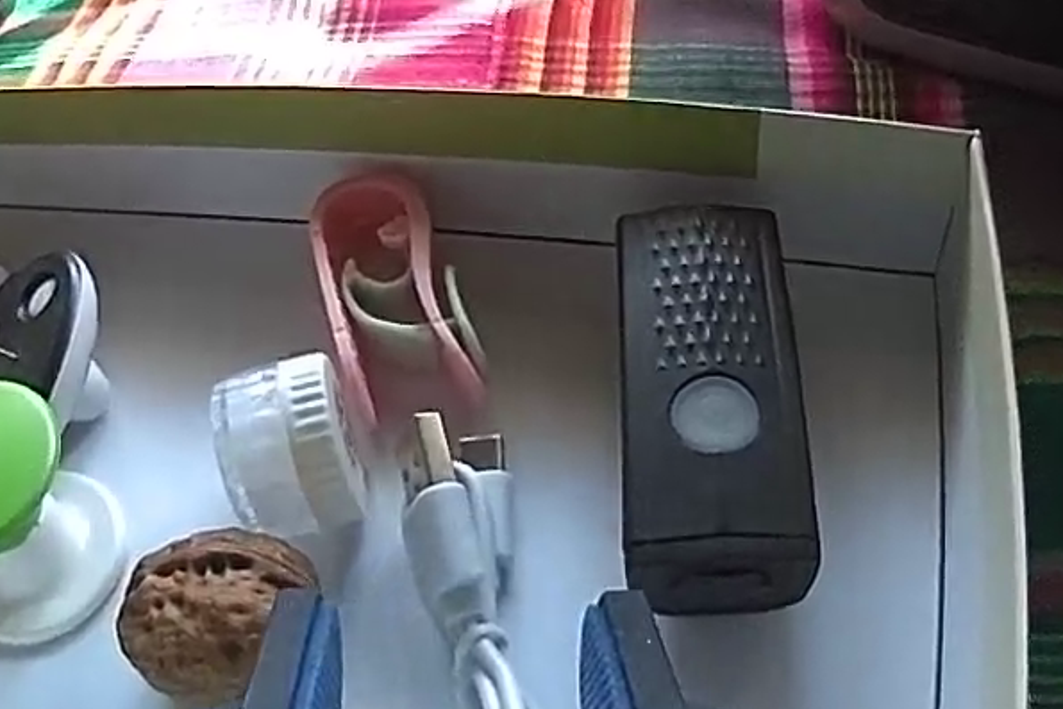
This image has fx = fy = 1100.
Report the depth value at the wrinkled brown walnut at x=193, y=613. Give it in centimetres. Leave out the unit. 14.4
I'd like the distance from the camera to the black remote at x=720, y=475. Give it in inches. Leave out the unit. 5.8
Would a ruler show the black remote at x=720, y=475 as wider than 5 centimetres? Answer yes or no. no
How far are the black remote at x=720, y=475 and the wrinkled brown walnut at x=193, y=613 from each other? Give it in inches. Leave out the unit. 2.9
